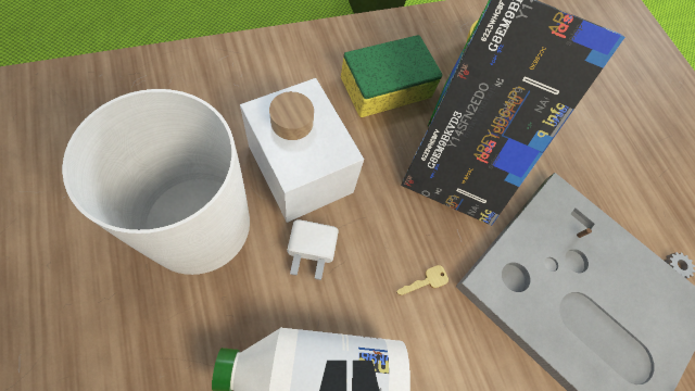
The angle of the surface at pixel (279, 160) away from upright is 90 deg.
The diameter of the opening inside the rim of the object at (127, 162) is 3.9 inches.
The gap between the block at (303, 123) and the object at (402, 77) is 1.9 inches.
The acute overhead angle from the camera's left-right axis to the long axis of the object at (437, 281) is 22 deg.
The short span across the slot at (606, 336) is 1.6 inches.
